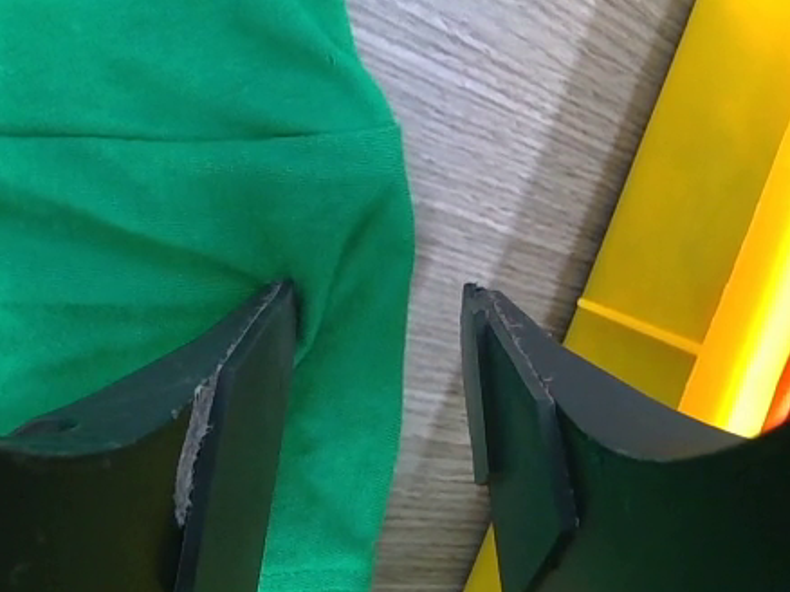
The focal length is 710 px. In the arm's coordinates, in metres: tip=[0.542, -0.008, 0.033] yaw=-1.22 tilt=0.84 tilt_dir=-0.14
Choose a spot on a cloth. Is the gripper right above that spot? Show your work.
Cloth: at (100, 116)
Where the gripper would land: (354, 297)
Gap right in the image ~ -0.051 m
Gap up in the image ~ 0.040 m
Image right, in the arm's axes = (cos(yaw), sin(yaw)) = (cos(-1.22), sin(-1.22)) = (0.344, -0.939)
Image up, in the arm's axes = (-sin(yaw), cos(yaw)) = (0.939, 0.344)
Move = gap right * image right + gap up * image up = -0.051 * (0.344, -0.939) + 0.040 * (0.939, 0.344) = (0.020, 0.062) m
Target = tip + move = (0.542, -0.008) + (0.020, 0.062) = (0.562, 0.054) m
Length of the move = sqrt(0.020**2 + 0.062**2) = 0.065 m
Lined up (within 0.02 m)? 0.065 >= 0.02, so no
